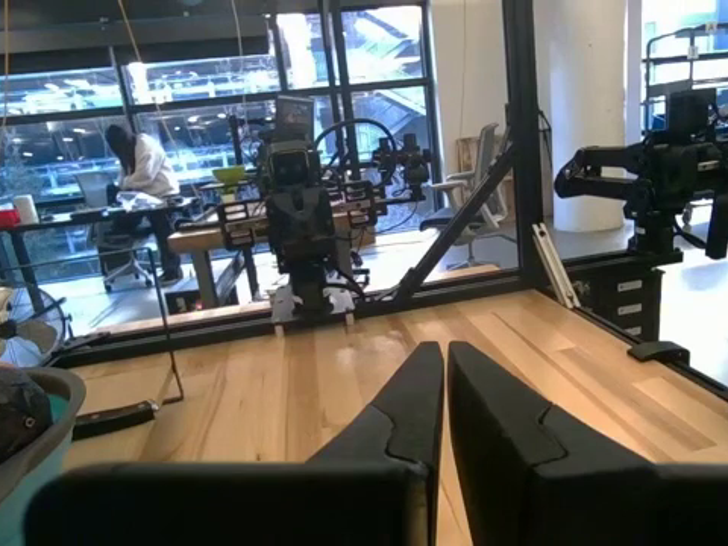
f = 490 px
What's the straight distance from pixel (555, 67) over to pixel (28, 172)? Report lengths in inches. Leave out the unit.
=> 162.9
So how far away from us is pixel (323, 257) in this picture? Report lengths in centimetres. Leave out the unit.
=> 73.8
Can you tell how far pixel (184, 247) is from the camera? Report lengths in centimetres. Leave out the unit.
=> 202.5
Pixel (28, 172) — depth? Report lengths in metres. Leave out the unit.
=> 3.933
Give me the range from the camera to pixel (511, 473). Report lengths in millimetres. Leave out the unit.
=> 62
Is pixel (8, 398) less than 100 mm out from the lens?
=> No.
